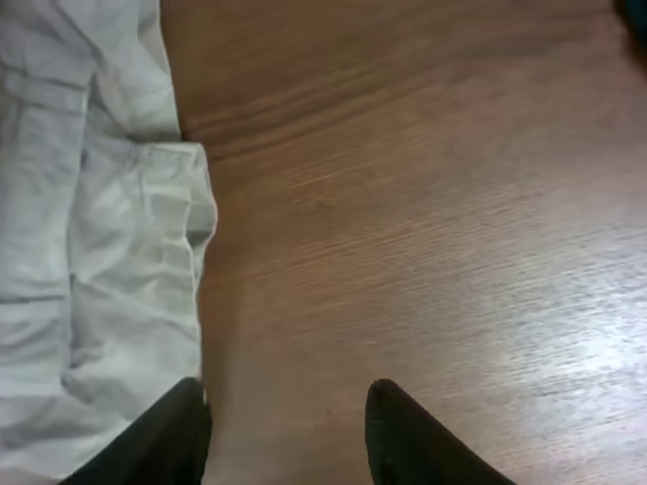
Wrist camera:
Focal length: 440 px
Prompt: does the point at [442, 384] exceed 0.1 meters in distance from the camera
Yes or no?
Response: yes

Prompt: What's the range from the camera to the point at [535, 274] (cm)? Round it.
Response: 27

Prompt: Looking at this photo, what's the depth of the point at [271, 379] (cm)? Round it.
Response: 29

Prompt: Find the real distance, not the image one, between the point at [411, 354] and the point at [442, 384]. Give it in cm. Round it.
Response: 3

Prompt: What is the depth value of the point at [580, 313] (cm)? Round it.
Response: 27

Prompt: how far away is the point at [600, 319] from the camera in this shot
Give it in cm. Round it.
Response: 27

